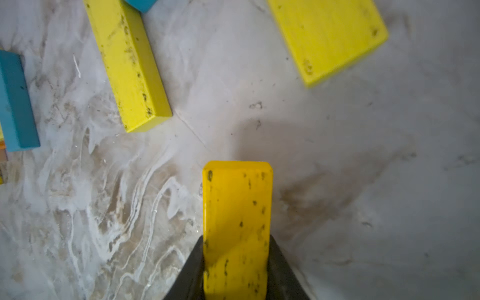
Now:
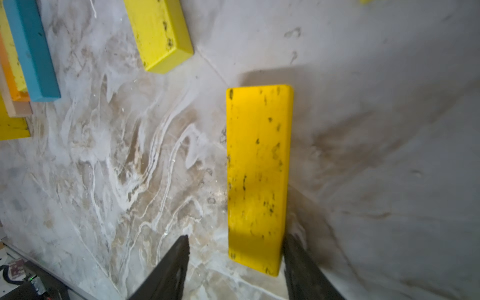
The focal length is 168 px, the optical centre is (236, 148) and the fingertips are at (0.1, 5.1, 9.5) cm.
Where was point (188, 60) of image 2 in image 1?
[167, 121]
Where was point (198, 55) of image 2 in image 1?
[176, 117]
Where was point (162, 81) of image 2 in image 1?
[143, 137]
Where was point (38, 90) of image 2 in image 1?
[16, 141]
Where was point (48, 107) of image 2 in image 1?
[26, 155]
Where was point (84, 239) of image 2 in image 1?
[58, 294]
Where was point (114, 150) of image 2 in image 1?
[95, 199]
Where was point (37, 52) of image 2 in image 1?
[17, 104]
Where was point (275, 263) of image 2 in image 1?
out of view
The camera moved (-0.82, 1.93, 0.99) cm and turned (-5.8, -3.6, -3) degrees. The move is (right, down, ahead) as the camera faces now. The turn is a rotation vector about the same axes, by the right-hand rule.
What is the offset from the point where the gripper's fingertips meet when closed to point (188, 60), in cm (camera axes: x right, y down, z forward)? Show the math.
In image 1: (167, 121)
Lens distortion: small, but non-square pixels can throw off triangulation
Depth by eye ≈ 10.2 cm
Right of the camera ≈ -2.9 cm
Down from the camera ≈ -5.0 cm
Offset = (right, down, depth) − fingertips = (-2.9, -5.0, 10.2) − (0.1, 5.1, 9.5) = (-3.0, -10.1, 0.7) cm
Between the fingers? no
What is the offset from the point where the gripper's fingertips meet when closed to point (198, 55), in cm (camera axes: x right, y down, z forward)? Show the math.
In image 1: (176, 117)
Lens distortion: small, but non-square pixels can throw off triangulation
Depth by eye ≈ 9.9 cm
Right of the camera ≈ -2.2 cm
Down from the camera ≈ -5.1 cm
Offset = (right, down, depth) − fingertips = (-2.2, -5.1, 9.9) − (0.1, 5.1, 9.5) = (-2.3, -10.2, 0.4) cm
Between the fingers? no
